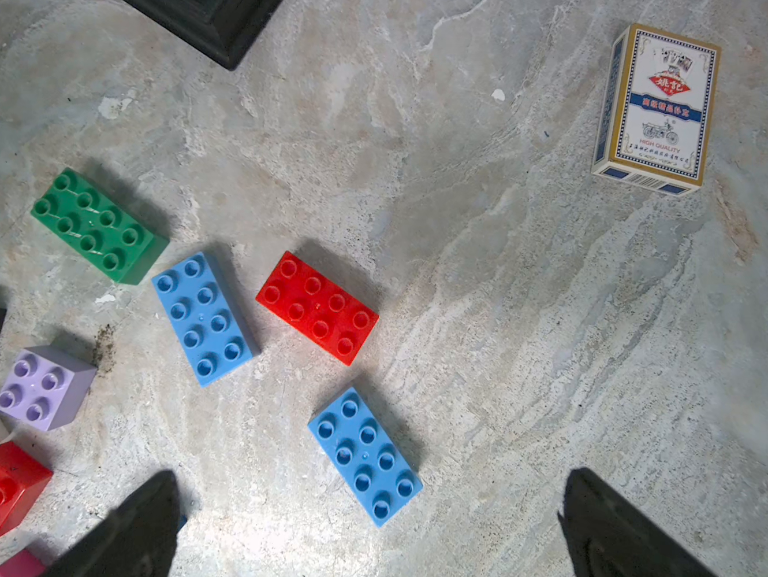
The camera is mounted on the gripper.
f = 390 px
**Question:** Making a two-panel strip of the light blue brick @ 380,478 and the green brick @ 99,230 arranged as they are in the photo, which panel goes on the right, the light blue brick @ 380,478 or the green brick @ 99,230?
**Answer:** the light blue brick

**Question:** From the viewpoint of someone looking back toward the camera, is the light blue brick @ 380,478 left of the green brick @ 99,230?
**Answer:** yes

